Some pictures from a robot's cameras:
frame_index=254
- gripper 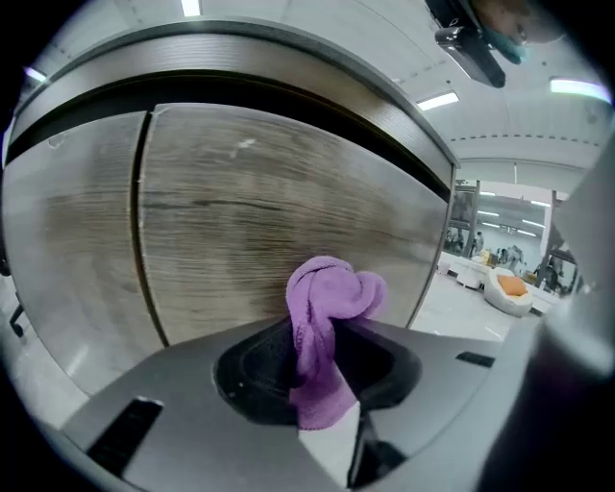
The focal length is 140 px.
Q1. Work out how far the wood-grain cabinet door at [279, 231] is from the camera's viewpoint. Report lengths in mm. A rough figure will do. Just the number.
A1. 101

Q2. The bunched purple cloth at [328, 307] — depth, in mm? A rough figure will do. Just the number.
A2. 84

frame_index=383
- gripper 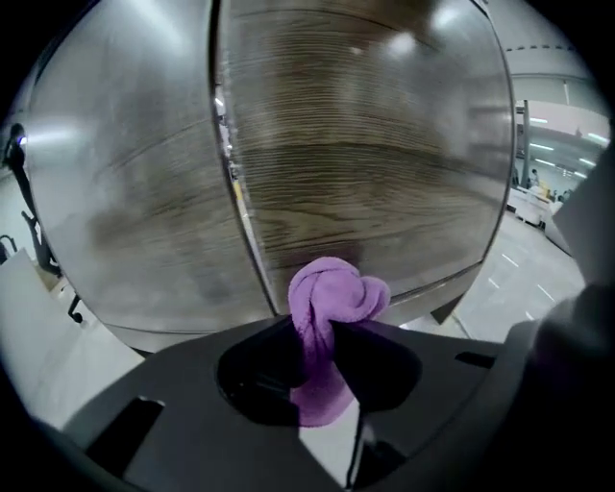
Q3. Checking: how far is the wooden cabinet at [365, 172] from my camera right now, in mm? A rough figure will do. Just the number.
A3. 94

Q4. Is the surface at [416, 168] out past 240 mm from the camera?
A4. no

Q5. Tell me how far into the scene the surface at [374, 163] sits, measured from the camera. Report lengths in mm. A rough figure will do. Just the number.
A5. 89

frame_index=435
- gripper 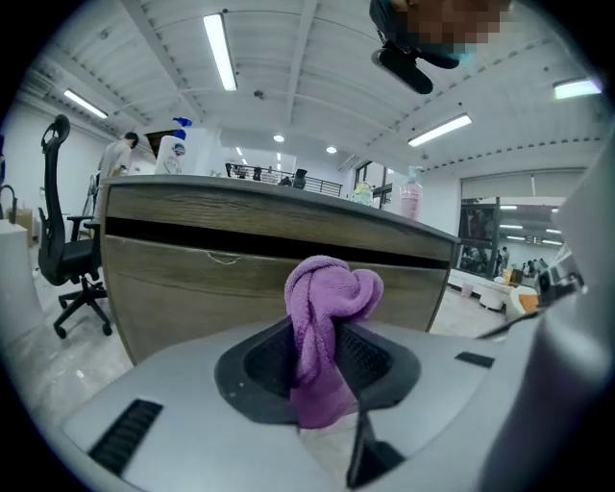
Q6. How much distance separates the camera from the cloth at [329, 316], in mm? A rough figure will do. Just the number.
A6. 84

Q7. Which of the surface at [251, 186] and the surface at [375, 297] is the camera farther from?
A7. surface at [251, 186]

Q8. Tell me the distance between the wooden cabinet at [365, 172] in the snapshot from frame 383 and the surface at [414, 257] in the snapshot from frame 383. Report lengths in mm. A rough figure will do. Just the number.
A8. 97

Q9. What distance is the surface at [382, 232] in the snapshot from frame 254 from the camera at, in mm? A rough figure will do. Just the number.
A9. 140

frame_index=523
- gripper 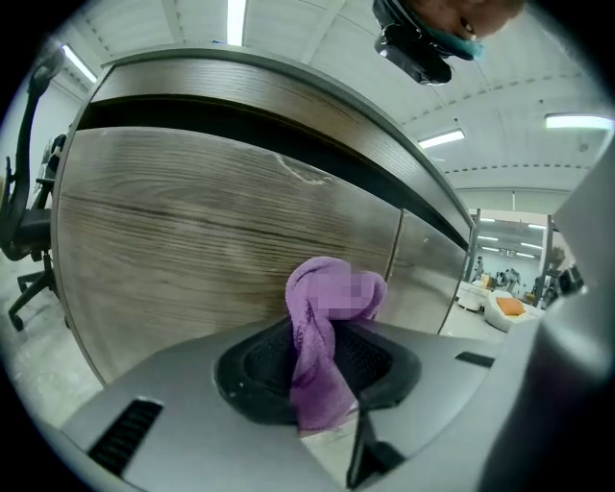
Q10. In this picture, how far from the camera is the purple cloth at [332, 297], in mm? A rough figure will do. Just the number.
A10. 87

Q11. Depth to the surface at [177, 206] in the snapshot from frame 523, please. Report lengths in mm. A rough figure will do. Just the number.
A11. 75

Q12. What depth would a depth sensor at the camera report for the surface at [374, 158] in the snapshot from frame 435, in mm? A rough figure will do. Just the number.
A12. 3065

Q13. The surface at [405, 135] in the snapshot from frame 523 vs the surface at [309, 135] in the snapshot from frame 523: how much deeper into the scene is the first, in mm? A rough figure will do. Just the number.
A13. 29

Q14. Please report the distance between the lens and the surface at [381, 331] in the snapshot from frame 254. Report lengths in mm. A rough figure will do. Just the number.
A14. 62

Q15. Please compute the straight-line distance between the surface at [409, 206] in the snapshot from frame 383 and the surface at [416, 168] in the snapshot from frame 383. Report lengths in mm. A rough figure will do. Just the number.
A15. 36

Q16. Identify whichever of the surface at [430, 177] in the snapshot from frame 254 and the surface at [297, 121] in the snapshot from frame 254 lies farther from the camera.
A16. surface at [430, 177] in the snapshot from frame 254

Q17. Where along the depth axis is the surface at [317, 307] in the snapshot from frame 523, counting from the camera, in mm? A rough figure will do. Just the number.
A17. 84

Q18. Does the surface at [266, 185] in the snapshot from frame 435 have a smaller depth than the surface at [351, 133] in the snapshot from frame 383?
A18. no

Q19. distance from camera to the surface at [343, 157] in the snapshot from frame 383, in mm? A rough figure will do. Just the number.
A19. 86

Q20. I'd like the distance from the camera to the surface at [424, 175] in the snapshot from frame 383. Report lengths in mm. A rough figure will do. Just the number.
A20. 102

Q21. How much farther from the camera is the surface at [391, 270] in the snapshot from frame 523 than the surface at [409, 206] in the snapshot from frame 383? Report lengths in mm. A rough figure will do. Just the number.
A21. 58

